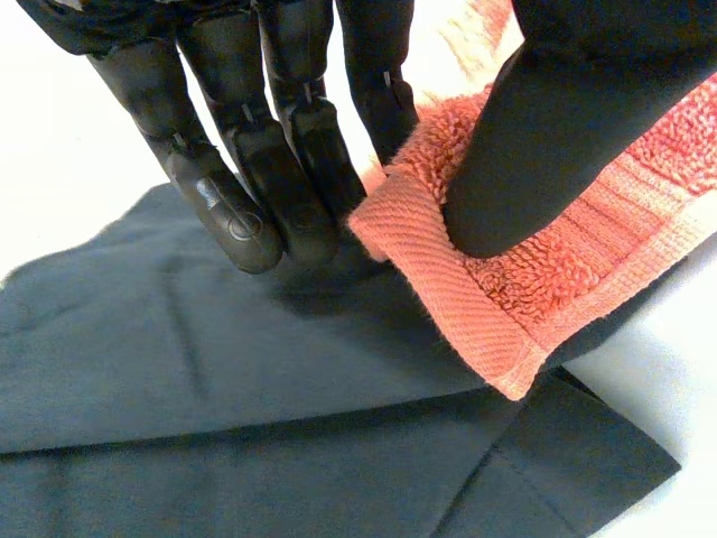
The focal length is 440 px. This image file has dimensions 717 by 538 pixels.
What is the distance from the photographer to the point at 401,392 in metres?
0.132

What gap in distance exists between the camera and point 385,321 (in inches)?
5.70

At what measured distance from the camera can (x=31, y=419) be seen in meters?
0.131

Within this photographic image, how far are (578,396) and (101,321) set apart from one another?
6.31 inches

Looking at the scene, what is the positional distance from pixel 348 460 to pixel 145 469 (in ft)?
0.185

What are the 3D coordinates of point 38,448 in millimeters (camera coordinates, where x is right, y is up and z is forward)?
(-92, -51, 125)

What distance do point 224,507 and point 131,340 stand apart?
0.206 feet

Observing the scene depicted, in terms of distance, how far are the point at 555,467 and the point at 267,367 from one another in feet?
0.294

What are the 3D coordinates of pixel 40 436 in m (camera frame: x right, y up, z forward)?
(-0.093, -0.048, 0.127)

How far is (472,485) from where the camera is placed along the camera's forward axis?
0.421 feet

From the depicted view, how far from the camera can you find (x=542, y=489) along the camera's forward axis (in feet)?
0.411

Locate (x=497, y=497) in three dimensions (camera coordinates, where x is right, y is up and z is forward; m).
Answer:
(0.040, -0.065, 0.126)

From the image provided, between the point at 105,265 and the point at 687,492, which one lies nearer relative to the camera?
the point at 687,492

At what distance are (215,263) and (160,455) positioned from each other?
68 mm

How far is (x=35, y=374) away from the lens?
0.461 ft

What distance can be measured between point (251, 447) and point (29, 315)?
0.332 feet

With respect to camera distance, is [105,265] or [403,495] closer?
[403,495]

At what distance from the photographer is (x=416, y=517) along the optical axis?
12.0 centimetres

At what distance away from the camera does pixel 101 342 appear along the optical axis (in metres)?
0.145

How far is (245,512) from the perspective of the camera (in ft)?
0.379
